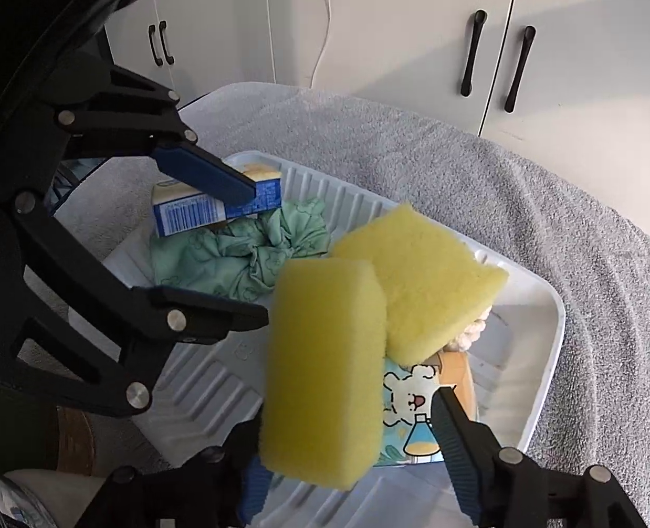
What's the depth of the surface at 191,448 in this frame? 5.0 inches
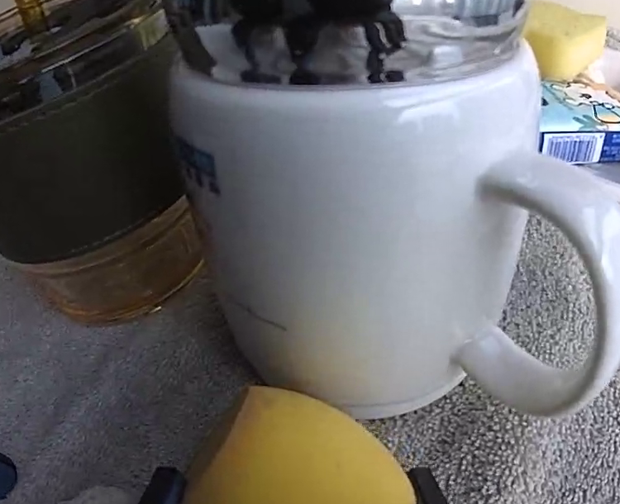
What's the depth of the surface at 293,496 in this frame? 3.5 inches
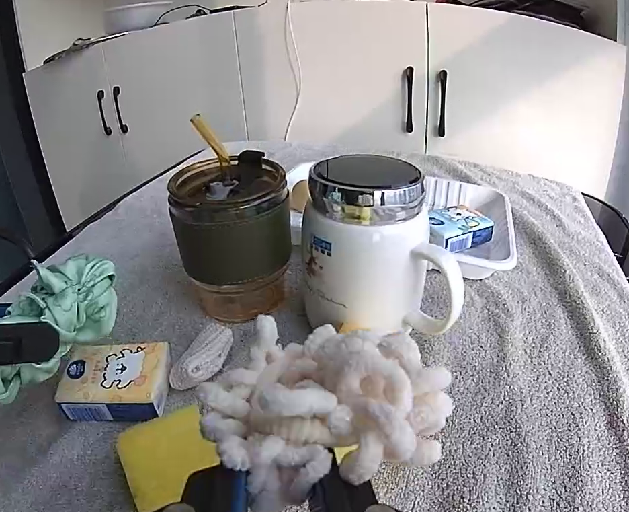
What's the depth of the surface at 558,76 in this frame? 23.9 inches
